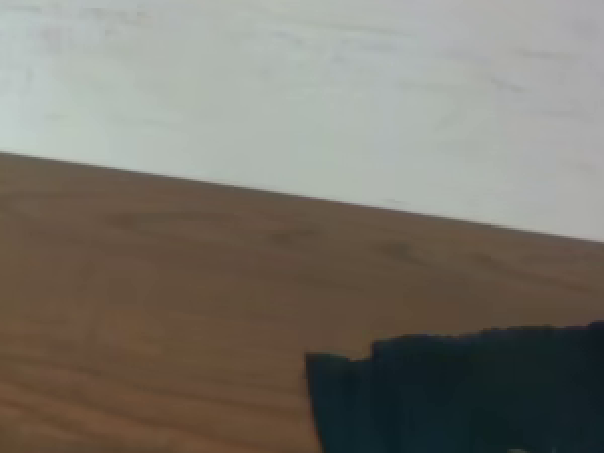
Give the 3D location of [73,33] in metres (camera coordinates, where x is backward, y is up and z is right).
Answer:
(-0.559, 0.171, -0.201)

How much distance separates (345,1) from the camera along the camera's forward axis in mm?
558

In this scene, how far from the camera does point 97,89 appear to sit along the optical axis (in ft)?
1.901

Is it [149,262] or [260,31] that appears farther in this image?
[260,31]

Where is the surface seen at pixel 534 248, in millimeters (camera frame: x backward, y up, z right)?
(-612, -21, 193)

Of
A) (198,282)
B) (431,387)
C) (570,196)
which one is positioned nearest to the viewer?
(431,387)

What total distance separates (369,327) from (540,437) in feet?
0.413

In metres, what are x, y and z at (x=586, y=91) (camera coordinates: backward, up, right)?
(-0.595, 0.107, 0.224)

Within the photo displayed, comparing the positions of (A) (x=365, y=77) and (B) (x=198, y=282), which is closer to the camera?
(B) (x=198, y=282)

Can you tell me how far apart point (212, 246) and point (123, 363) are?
162mm

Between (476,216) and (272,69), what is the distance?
0.746ft

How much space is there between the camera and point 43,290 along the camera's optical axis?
1.351 ft

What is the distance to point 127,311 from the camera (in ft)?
1.346

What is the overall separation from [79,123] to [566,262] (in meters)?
0.441

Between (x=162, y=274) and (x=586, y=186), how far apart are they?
38.4 cm

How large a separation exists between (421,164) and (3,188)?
0.370 m

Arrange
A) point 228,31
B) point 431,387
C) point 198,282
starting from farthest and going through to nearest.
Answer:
1. point 228,31
2. point 198,282
3. point 431,387

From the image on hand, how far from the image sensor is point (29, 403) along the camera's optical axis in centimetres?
31.9

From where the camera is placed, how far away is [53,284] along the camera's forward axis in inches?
16.60

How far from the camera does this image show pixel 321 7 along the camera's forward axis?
22.01 inches

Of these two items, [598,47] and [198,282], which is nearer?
[198,282]

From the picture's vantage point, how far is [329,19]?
56.3 cm

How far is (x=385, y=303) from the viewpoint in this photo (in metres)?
0.484
